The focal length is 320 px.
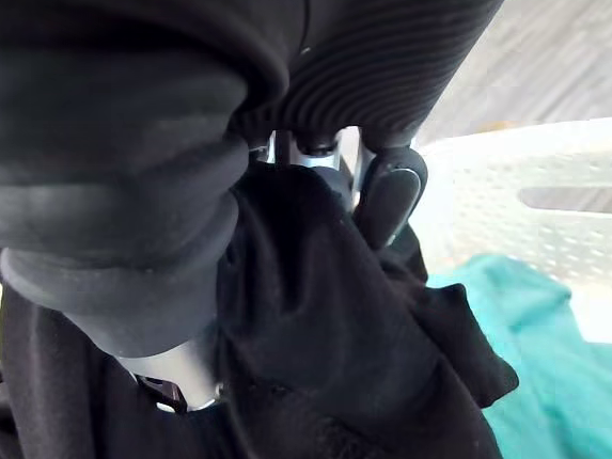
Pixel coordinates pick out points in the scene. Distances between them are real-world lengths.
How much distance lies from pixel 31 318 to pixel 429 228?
275 millimetres

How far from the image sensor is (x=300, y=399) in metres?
0.072

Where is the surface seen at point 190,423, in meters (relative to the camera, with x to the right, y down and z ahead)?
(-0.027, 0.045, 0.072)

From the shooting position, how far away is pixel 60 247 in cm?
4.8

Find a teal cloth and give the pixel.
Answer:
(550,348)

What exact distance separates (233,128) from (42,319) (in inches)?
2.22

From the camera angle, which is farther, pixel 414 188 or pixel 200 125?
pixel 414 188

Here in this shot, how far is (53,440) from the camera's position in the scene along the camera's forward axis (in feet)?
0.198

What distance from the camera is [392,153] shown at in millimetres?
87

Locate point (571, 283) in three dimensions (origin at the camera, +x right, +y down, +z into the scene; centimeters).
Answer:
(18.3, 3.7, 21.9)

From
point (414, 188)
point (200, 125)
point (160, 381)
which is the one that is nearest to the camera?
point (200, 125)

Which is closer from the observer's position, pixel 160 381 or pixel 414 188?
pixel 160 381

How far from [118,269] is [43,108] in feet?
0.086

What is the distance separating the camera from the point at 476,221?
250 mm

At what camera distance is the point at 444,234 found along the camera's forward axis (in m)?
0.278

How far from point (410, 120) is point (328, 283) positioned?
44mm

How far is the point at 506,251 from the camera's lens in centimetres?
24.3

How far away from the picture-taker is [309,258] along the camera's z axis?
7.4cm
